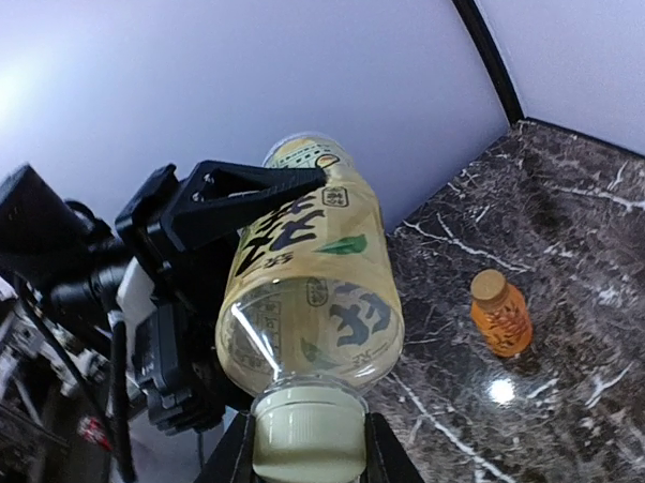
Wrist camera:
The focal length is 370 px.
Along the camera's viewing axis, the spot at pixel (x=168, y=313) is 14.3 centimeters out.
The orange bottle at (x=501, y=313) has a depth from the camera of 35.1 centimeters.
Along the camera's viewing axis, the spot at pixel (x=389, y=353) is 10.9 centimeters out.
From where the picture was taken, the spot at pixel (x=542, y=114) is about 64.2 centimeters away.
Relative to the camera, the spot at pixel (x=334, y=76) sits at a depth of 58.9 centimeters.
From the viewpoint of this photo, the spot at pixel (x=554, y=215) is 48.3 centimeters away.
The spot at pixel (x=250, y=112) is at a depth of 57.6 centimeters.
